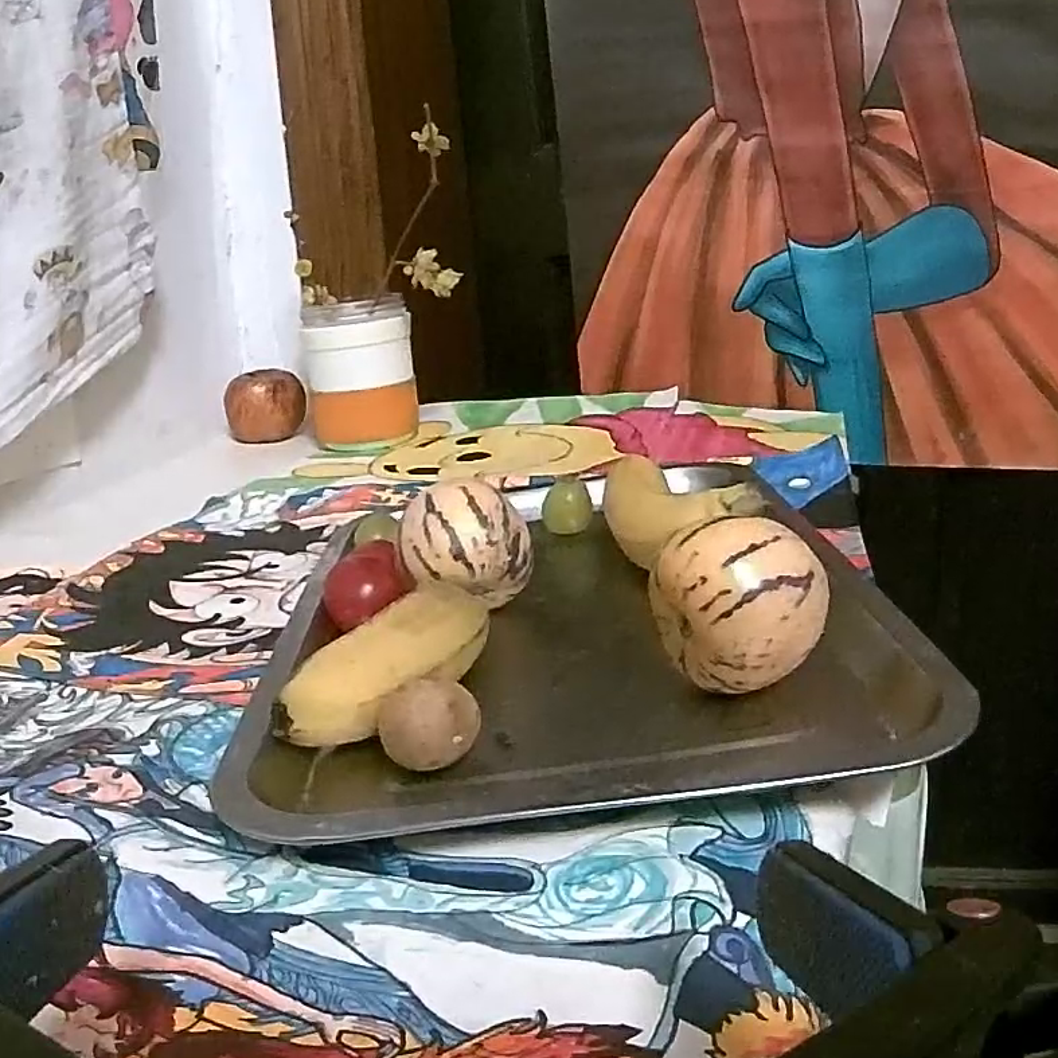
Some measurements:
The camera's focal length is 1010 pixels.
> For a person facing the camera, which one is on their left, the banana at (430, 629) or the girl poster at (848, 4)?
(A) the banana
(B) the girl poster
B
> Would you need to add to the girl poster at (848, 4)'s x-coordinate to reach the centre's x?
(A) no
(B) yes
A
